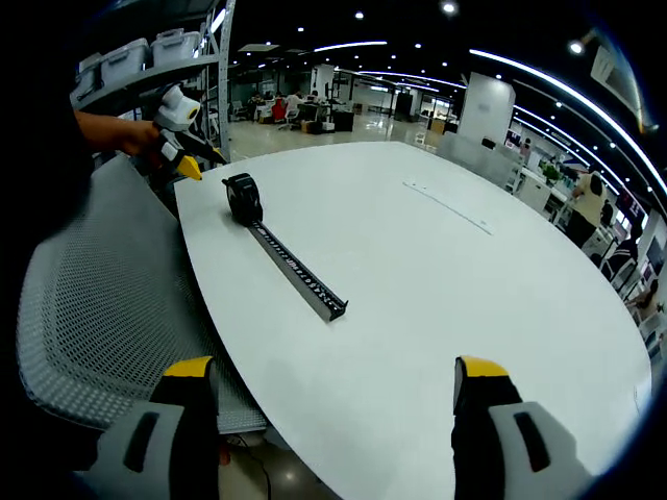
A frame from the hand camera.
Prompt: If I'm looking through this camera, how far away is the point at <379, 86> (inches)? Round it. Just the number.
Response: 186

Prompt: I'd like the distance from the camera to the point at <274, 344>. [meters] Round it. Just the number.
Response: 0.23

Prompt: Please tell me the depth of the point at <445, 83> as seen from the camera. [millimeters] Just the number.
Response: 4013

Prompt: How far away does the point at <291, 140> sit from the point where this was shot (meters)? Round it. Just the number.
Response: 3.55

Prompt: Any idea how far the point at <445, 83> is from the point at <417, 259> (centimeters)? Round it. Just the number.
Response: 656

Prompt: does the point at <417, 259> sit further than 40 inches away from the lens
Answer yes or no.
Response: No

